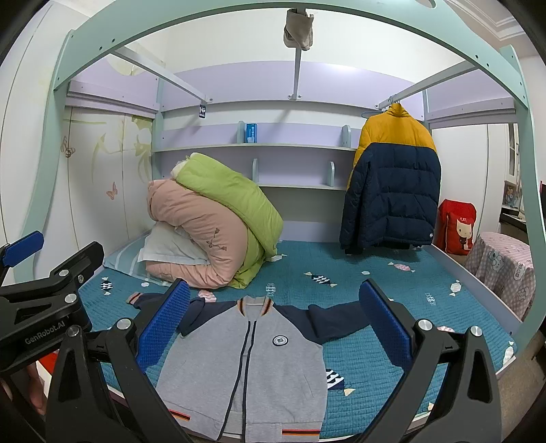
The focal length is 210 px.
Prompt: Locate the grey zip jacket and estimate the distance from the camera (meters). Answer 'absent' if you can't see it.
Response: (246, 371), 0.48 m

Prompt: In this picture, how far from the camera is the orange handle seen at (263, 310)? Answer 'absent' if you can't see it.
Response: absent

